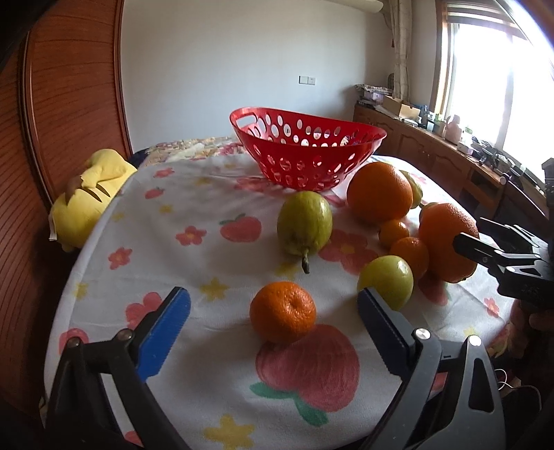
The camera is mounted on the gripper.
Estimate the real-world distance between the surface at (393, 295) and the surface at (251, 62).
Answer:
approximately 2151 millimetres
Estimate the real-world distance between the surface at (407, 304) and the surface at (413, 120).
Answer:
approximately 1926 millimetres
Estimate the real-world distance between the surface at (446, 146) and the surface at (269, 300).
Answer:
approximately 1553 millimetres
